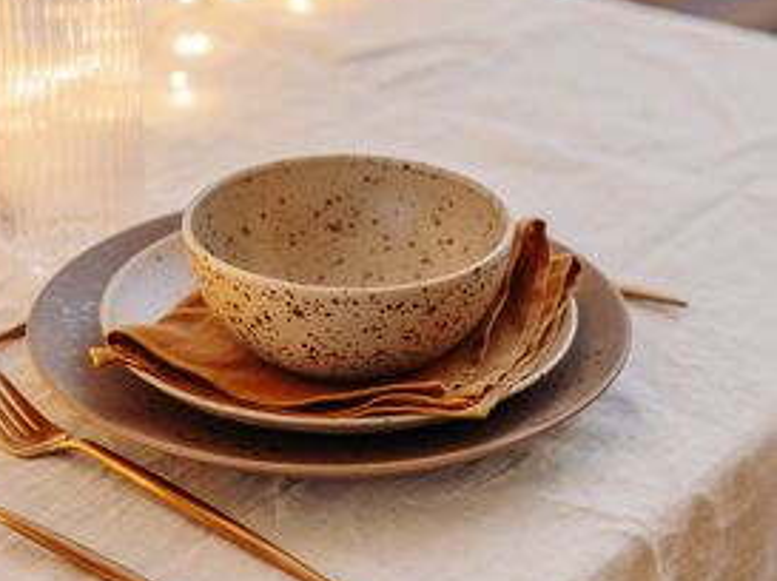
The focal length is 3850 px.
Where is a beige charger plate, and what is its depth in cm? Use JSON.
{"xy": [288, 448], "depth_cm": 161.3}
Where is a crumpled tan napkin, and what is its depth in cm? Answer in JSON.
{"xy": [416, 391], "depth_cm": 161.5}
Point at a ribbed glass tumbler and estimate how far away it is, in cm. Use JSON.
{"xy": [64, 89], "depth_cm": 182.0}
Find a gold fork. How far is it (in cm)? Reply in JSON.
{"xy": [61, 440], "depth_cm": 163.3}
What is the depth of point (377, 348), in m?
1.63
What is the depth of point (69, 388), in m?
1.65
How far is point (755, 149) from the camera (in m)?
1.94
